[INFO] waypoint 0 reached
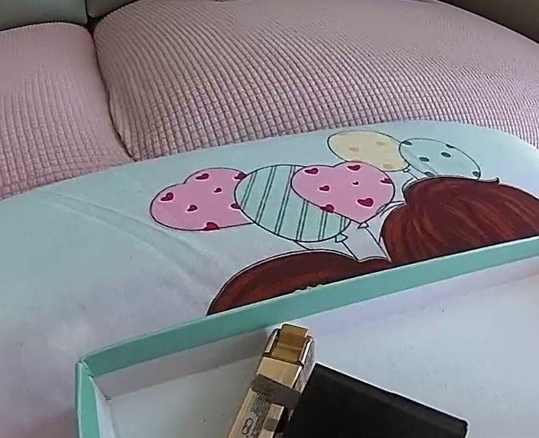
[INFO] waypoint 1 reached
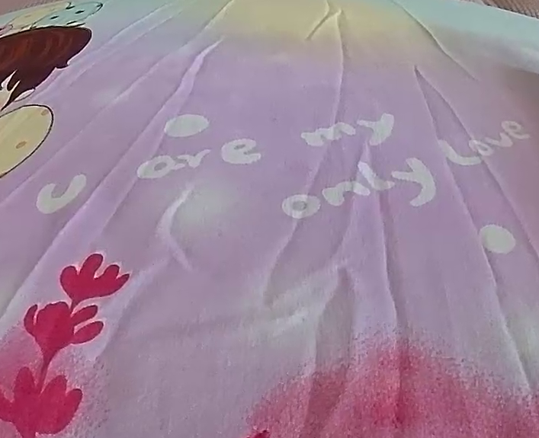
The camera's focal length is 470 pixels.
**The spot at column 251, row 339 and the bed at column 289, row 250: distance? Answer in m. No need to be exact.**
0.03 meters

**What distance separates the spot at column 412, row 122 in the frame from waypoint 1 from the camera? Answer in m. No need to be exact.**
0.20 meters

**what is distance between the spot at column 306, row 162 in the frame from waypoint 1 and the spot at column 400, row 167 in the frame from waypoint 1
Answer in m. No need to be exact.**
0.04 meters

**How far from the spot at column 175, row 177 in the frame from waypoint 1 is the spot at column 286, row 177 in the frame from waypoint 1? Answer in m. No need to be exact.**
0.04 meters

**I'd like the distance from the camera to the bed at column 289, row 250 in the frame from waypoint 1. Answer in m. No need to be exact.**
0.15 meters

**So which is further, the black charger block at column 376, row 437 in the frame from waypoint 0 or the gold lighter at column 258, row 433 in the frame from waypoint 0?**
the gold lighter

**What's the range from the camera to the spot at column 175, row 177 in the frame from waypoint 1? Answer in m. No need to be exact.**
0.18 meters

